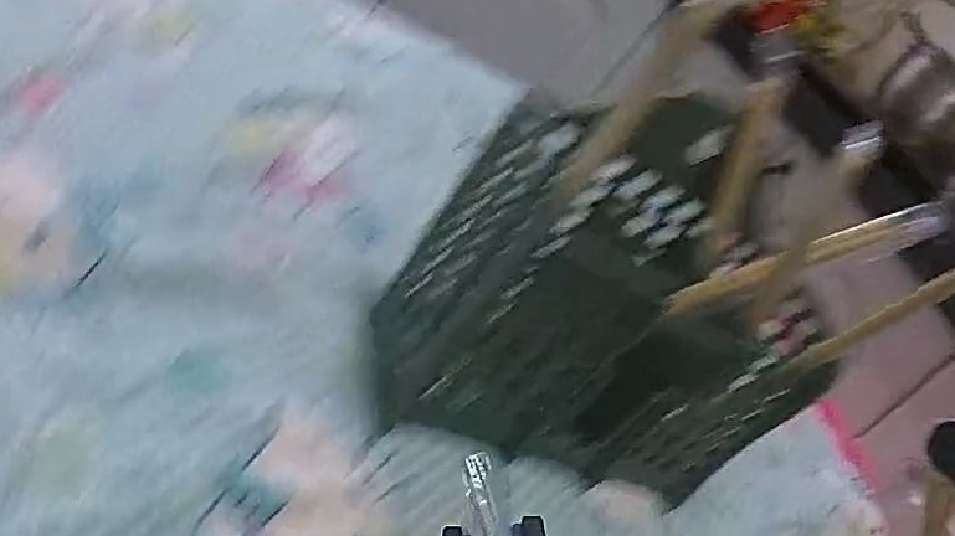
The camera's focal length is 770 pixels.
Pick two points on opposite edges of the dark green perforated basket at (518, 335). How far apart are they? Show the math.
Actual span ≈ 16.4 cm
Edge pixels: (570, 465), (670, 98)
Span in the image = √((670 − 570)² + (465 − 98)²) = 380 px
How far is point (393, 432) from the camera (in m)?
0.295
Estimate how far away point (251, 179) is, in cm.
34.6
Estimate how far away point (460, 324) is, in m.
0.264
